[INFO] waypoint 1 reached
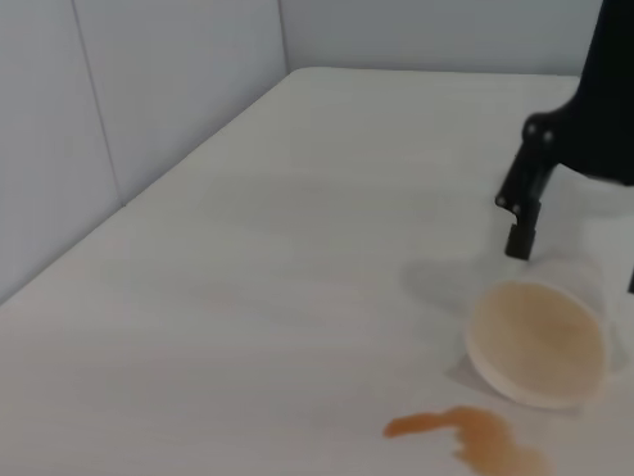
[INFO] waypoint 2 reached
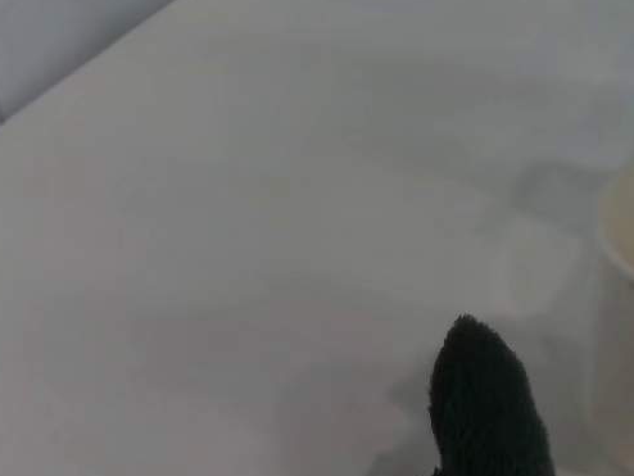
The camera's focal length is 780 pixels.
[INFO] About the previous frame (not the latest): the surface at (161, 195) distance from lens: 66.9 centimeters
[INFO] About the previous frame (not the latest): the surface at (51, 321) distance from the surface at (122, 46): 25.1 centimeters
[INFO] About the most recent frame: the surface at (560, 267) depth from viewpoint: 32.4 centimeters
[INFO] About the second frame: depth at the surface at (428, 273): 32.4 centimeters
